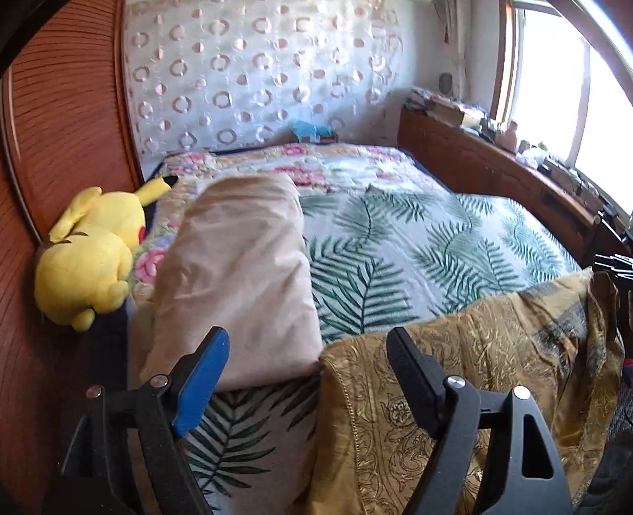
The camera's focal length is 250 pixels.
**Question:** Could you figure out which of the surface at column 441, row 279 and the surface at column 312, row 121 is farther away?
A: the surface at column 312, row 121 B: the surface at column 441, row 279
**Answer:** A

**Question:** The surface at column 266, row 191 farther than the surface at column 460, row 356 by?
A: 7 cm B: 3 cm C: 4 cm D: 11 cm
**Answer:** D

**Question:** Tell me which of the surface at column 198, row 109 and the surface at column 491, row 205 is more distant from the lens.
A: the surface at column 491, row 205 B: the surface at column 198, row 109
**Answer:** B

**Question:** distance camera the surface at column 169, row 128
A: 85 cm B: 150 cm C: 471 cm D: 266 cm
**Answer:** B

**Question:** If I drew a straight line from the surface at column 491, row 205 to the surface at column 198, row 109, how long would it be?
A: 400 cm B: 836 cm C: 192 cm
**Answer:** C

